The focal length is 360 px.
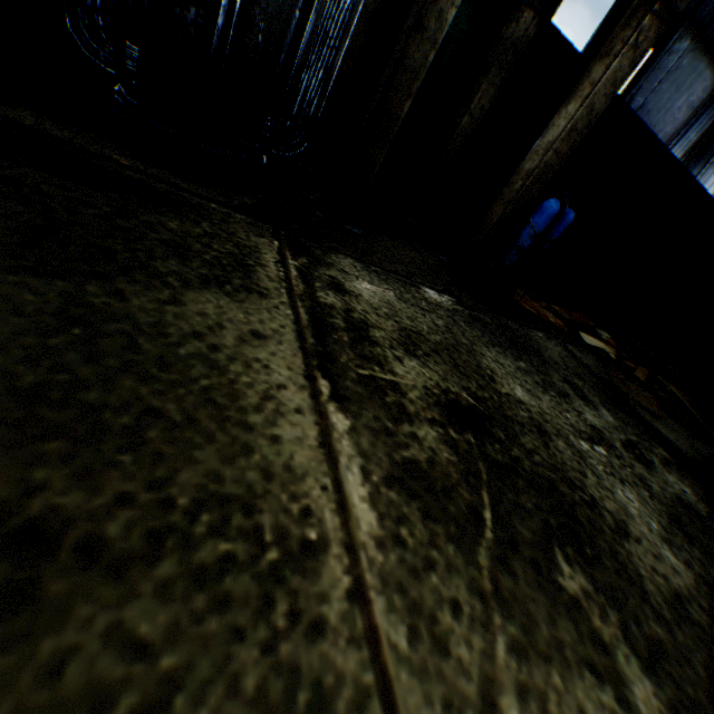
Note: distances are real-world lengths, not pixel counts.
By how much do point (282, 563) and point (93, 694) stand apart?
467mm

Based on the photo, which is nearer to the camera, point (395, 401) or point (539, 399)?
point (395, 401)

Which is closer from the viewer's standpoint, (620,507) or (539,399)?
(620,507)

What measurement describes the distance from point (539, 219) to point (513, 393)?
2.48 metres

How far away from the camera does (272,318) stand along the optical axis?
201 centimetres

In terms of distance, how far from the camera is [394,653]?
1022mm

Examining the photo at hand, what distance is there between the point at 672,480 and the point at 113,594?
4085mm

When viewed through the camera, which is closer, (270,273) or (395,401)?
(395,401)

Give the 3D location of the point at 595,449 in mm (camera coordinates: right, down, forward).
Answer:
(1888, 730, 2830)

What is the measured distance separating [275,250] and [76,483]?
83.2 inches

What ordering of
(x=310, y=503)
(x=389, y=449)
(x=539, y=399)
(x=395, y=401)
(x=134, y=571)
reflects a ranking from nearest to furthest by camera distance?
(x=134, y=571) < (x=310, y=503) < (x=389, y=449) < (x=395, y=401) < (x=539, y=399)

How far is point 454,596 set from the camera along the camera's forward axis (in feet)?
4.11

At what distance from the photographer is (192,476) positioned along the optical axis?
3.68ft

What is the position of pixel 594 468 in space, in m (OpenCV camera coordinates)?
(1.70, 0.80, 2.56)

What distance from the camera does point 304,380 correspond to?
1734mm

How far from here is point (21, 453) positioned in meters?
0.95

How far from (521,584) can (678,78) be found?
1009 inches

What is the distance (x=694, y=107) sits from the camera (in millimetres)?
18172

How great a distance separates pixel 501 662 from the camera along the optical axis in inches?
45.5

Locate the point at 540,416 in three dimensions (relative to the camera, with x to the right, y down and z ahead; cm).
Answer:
(143, 47, 279)

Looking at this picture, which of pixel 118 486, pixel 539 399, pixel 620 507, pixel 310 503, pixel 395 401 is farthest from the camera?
pixel 539 399

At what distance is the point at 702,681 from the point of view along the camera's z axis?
4.98ft

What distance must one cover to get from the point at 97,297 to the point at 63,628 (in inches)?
47.4
